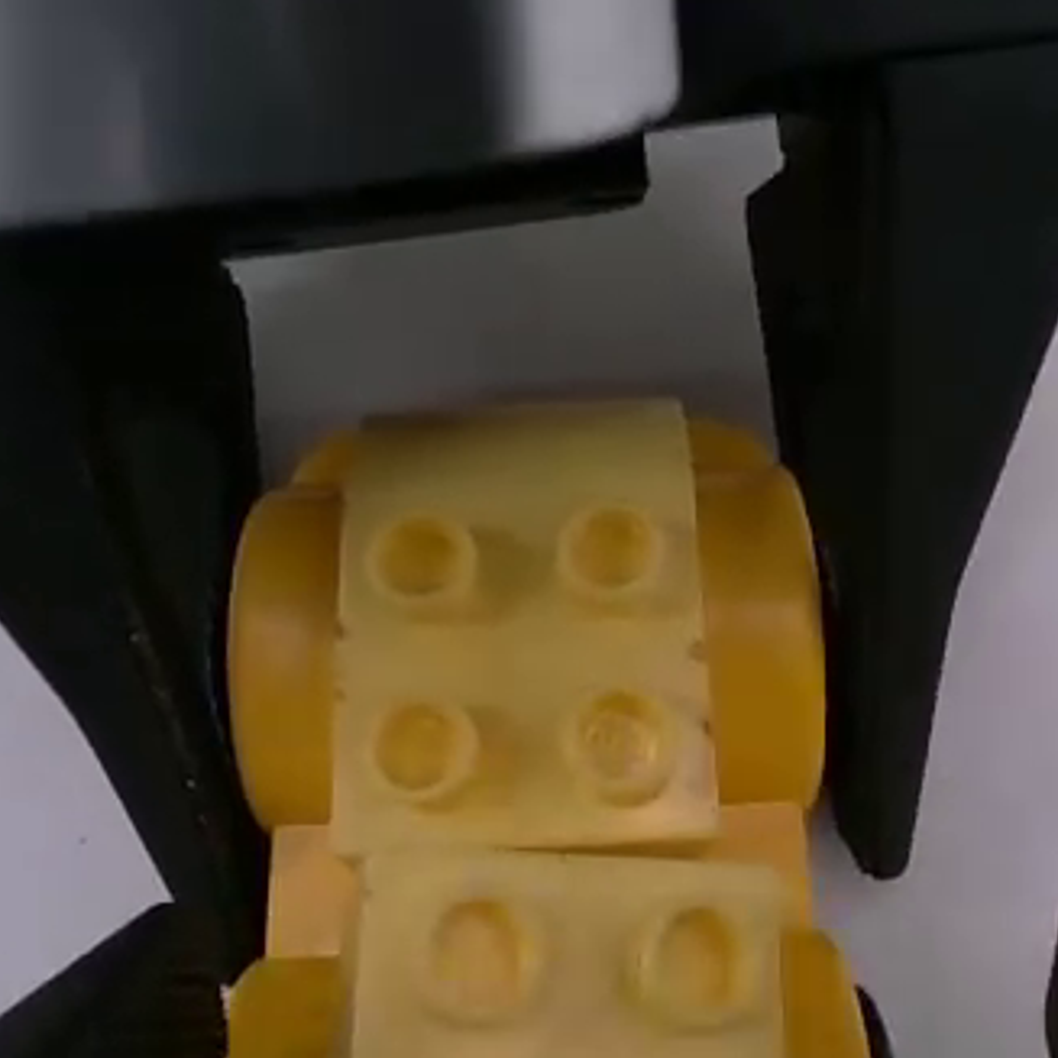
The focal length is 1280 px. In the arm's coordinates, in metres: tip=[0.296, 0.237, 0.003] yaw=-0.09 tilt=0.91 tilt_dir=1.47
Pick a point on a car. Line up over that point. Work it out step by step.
Car: pixel (571, 1024)
Where the gripper would land: (631, 970)
Offset right in the image ≈ -0.004 m
Offset up in the image ≈ -0.003 m
Image right, in the arm's axes = (cos(yaw), sin(yaw)) = (cos(-0.09), sin(-0.09)) = (0.996, -0.090)
Image up, in the arm's axes = (-sin(yaw), cos(yaw)) = (0.090, 0.996)
Move = offset right · image right + offset up · image up = -0.004 · (0.996, -0.090) + (-0.003) · (0.090, 0.996) = (-0.004, -0.003) m
Goal = tip + move = (0.296, 0.237) + (-0.004, -0.003) = (0.292, 0.234) m
Length of the move = √((-0.004)² + (-0.003)²) = 0.005 m
Lined up before the move (within 0.02 m)? 0.005 < 0.02, so yes
